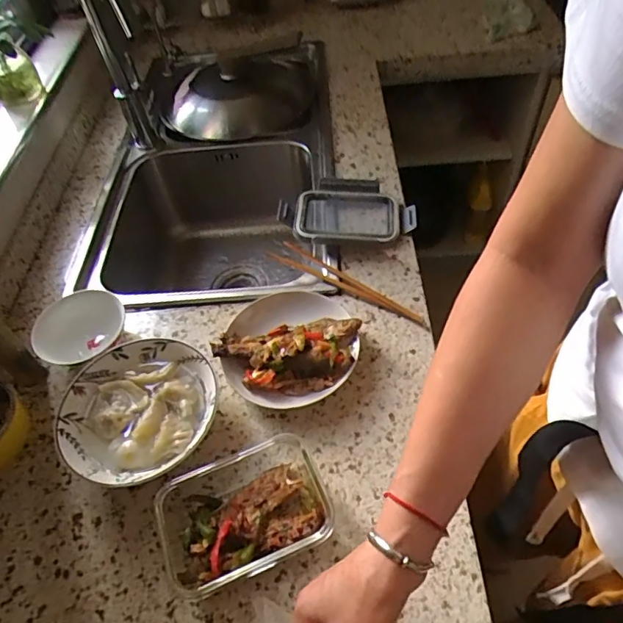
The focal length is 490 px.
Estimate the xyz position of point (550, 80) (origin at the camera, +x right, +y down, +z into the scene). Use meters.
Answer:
(0.582, -0.563, 1.200)

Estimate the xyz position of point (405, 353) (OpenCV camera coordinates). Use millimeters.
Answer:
(115, 51, 603)

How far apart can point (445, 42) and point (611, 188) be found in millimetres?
1011

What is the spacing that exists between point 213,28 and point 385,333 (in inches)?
37.69

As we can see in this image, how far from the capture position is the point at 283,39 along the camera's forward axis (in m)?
1.005

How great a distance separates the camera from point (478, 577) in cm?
45.3

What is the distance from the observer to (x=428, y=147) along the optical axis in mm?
1384

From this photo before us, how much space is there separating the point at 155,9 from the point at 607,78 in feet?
3.399

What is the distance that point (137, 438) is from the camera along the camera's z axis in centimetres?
52.8

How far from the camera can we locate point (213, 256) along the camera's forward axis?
1044 millimetres

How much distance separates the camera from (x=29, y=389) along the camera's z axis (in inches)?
24.44

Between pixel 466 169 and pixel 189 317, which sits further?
pixel 466 169

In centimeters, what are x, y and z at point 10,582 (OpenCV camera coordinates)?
(-29.6, 26.7, 48.5)

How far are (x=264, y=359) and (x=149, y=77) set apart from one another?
0.754 m

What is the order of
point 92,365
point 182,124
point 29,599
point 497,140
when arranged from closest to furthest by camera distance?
point 29,599 → point 92,365 → point 182,124 → point 497,140

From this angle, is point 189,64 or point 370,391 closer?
point 370,391

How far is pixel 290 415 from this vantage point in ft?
1.850

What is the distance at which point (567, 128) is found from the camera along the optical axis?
0.271 metres

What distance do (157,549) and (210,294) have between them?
0.321 metres

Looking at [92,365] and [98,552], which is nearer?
[98,552]

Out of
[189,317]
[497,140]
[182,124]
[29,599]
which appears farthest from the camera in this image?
[497,140]

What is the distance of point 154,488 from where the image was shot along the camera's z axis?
1.732 ft

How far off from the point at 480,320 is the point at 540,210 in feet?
0.263
